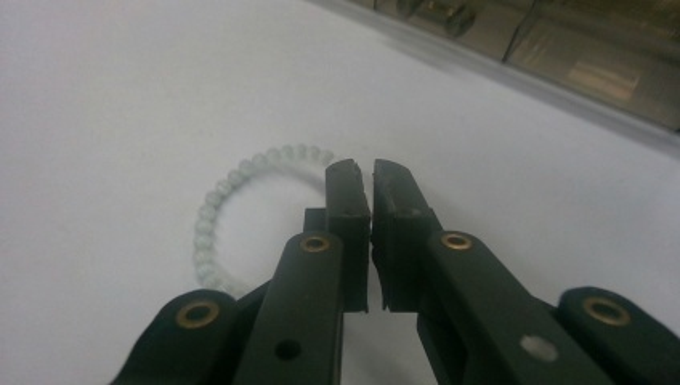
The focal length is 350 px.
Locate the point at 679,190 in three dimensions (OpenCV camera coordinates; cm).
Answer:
(12.7, -0.1, 12.9)

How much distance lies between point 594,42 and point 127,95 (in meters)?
0.204

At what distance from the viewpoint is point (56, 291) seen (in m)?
0.120

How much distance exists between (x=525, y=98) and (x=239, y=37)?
0.473 ft

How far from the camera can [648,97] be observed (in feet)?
0.448

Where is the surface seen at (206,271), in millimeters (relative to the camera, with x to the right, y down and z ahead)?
(-47, 28, 121)

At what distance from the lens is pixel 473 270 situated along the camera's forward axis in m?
0.065

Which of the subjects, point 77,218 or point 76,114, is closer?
point 77,218

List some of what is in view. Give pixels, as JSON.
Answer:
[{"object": "bracelet", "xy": [220, 212]}]

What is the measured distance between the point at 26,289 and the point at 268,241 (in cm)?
8.5

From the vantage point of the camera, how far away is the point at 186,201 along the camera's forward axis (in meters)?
0.135

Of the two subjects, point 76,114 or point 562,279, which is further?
point 76,114

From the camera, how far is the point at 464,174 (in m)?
0.136

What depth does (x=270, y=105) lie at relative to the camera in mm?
159

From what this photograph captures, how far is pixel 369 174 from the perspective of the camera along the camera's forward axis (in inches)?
5.26

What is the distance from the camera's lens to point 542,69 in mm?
153

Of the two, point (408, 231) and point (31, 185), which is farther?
point (31, 185)

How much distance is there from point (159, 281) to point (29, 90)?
0.429ft
